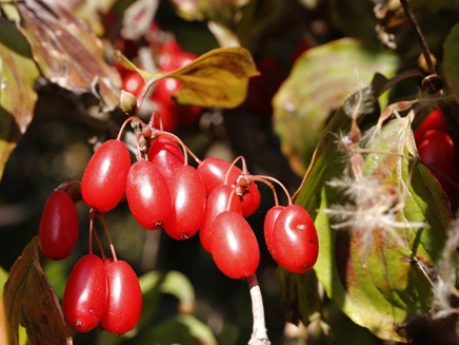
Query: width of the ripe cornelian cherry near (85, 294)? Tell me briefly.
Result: Looks like 0.3 in.
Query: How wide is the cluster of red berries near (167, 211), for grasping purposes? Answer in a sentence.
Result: I'd put it at 2.0 in.
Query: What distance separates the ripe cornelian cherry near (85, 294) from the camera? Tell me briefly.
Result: 7.9 in, roughly.
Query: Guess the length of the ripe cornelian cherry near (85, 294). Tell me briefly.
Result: Roughly 0.6 in.
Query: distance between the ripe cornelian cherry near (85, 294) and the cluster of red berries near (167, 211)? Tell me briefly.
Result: Somewhere around 0.9 in.
